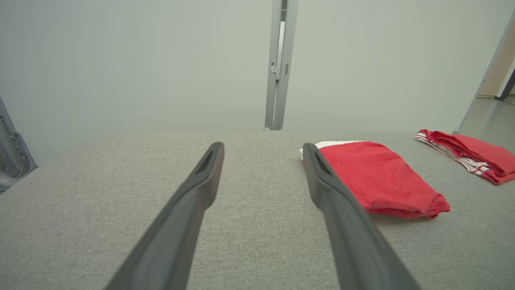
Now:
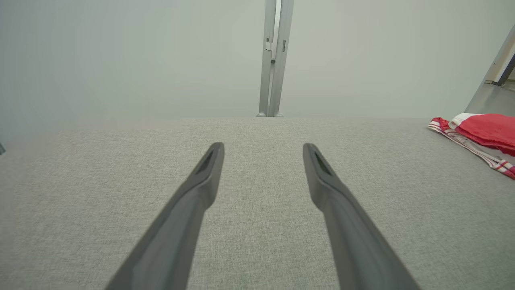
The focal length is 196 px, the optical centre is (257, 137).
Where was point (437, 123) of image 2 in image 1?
[424, 134]
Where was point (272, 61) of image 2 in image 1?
[277, 80]
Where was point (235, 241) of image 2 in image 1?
[248, 220]
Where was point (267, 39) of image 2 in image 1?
[272, 63]
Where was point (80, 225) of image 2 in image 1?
[128, 208]
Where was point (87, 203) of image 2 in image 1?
[131, 193]
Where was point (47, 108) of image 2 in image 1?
[75, 122]
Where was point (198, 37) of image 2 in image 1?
[211, 62]
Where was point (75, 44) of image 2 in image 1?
[105, 68]
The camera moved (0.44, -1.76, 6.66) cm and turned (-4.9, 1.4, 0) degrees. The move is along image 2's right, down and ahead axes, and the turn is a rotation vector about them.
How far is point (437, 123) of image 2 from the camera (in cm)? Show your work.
In image 1: (424, 134)
Lens distortion: too large to triangulate
Depth ≈ 43.6 cm
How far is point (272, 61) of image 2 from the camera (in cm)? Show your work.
In image 1: (277, 80)
Lens distortion: small
With the camera's turn undone = (277, 80) rotated by (4.9, -1.4, 0) degrees = (273, 61)
Parallax in x = 273 − 272 = 1 px, too small to triangulate
Depth ≈ 67.9 cm
